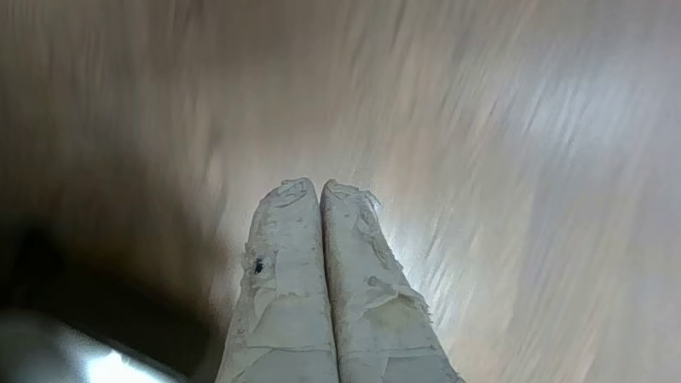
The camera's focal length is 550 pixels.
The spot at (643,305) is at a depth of 81 centimeters.
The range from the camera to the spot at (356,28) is 64 centimeters.
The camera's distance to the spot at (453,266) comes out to 76 centimeters.
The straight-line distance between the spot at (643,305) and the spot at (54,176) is 82 centimeters.
